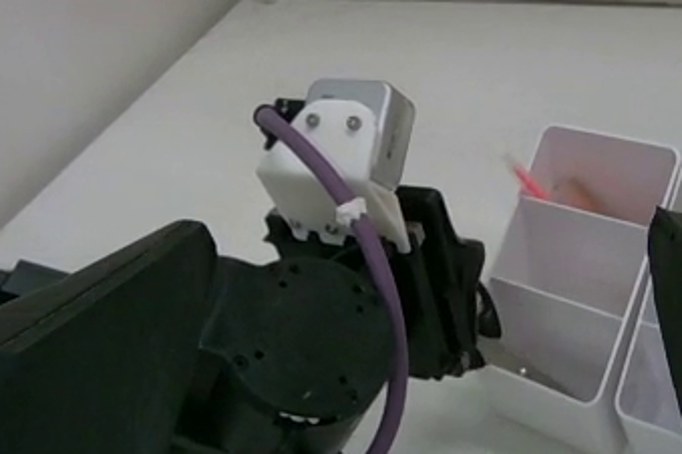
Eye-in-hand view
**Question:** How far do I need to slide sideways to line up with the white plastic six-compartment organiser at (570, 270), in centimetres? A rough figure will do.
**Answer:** Right 8 centimetres.

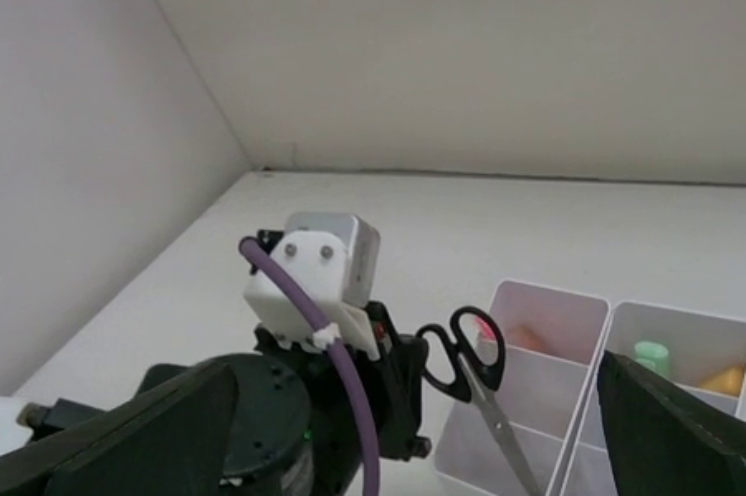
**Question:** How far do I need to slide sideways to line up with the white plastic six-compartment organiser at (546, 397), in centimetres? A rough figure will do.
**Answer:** Right 9 centimetres.

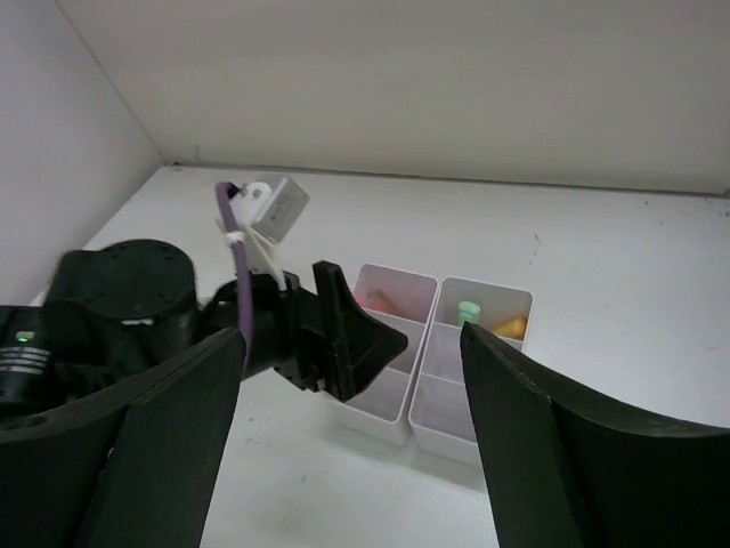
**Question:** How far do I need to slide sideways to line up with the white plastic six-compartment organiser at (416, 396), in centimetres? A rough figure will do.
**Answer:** Right 6 centimetres.

